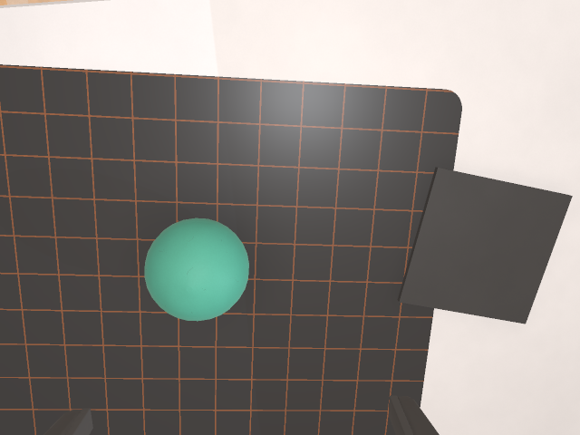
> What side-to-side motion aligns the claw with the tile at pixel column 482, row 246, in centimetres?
Right 15.7 cm.
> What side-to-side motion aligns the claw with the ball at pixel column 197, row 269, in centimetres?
Left 3.7 cm.
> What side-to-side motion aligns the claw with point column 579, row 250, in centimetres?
Right 23.4 cm.
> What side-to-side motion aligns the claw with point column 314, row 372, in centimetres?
Right 3.6 cm.
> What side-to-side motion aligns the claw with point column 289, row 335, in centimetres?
Right 1.7 cm.
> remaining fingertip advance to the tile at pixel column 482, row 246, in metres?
0.207 m.
